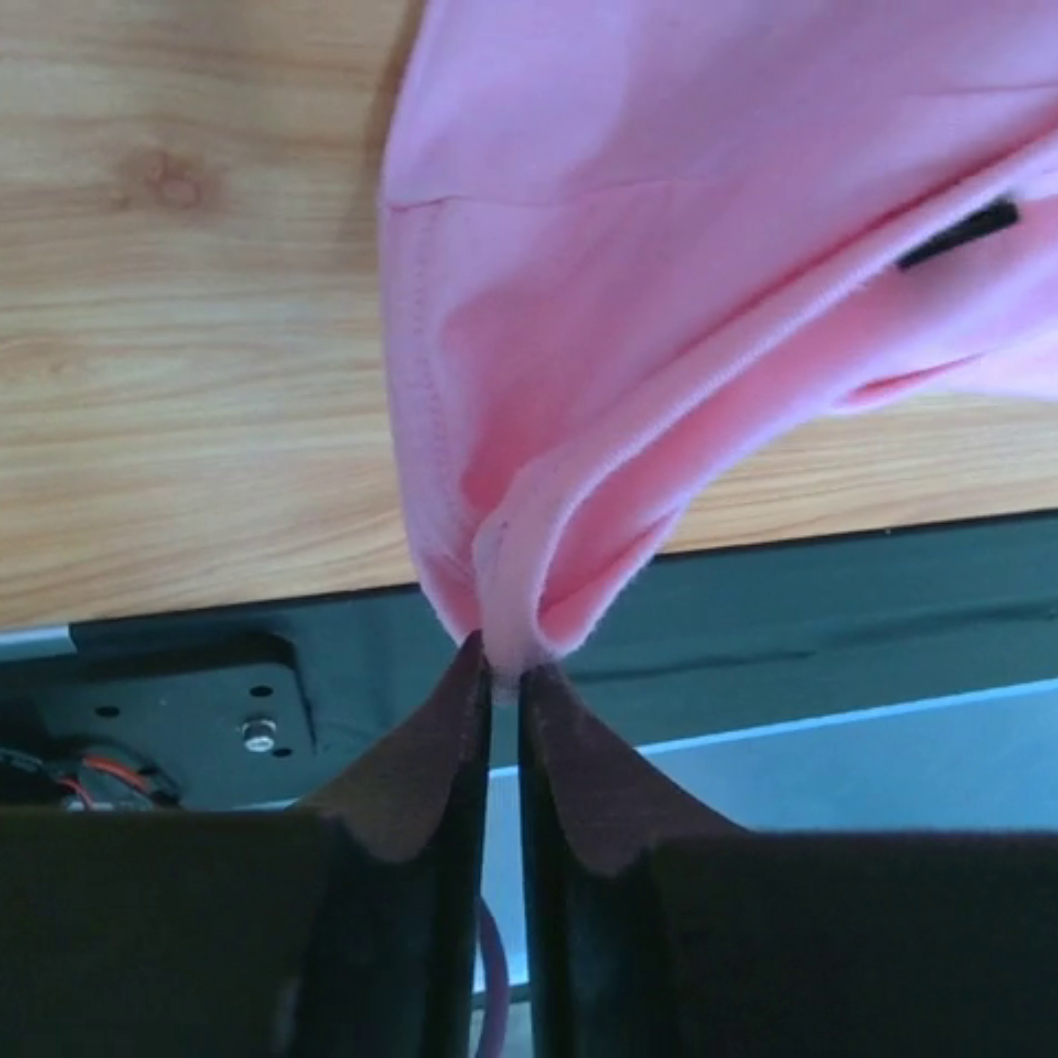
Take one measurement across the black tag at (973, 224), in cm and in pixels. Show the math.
Physical size ~ 2.2 cm
Opposite edges: (905, 253), (1017, 207)
Size in the image = sqrt((1017 - 905)**2 + (253 - 207)**2) = 121 px
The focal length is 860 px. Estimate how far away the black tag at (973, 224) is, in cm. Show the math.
Depth = focal length * physical size / size in the image = 860 * 2.2 / 121 = 15.6 cm
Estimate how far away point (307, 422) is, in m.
0.175
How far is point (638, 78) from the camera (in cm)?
12.9
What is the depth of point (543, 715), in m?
0.104
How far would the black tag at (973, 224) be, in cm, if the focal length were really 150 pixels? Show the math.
Depth = focal length * physical size / size in the image = 150 * 2.2 / 121 = 2.7 cm
